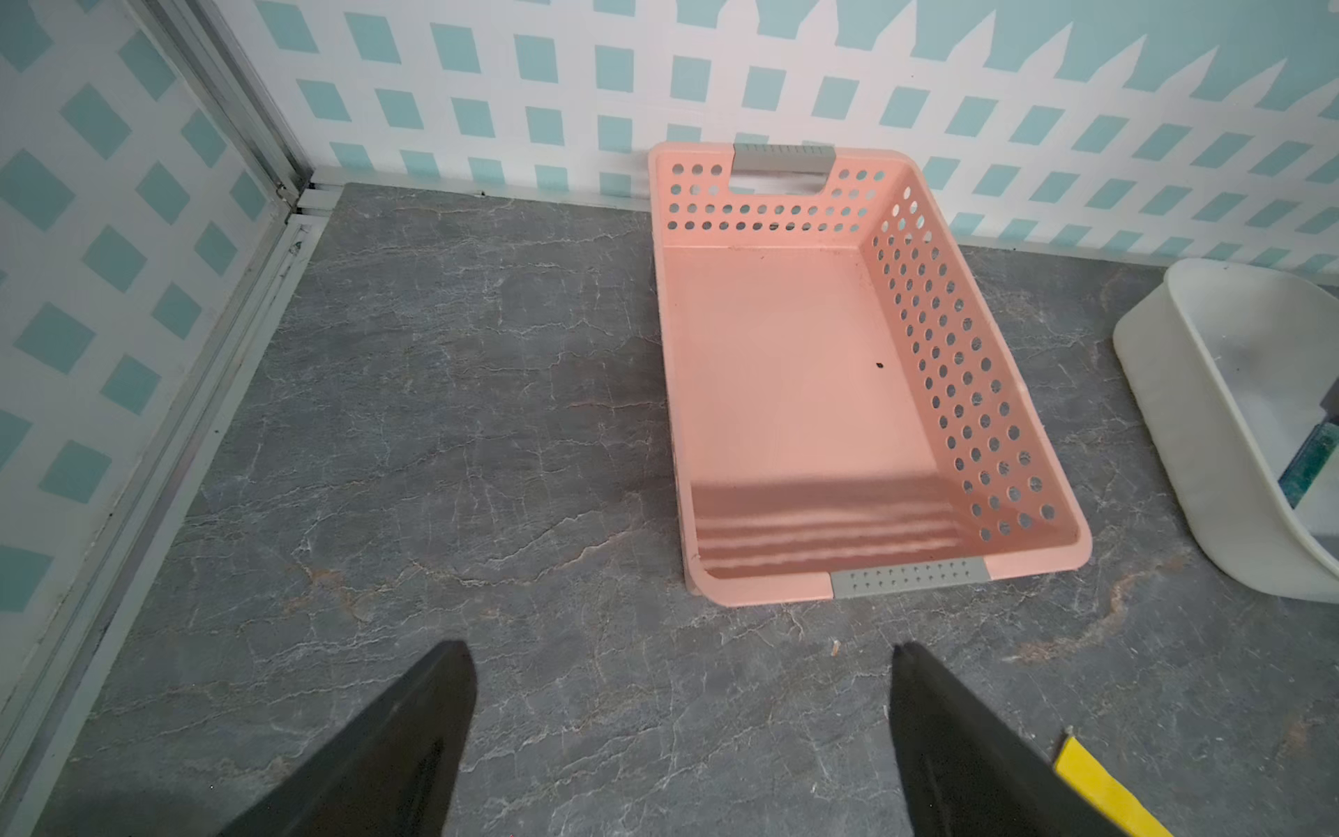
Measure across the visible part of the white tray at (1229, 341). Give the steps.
Real size ≈ 23.6 cm
Edge pixels: (1226, 263), (1226, 571)
Size in pixels = 571 - 263 = 308 px
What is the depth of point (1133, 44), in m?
0.35
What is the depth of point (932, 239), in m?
0.34
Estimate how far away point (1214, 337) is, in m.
0.41
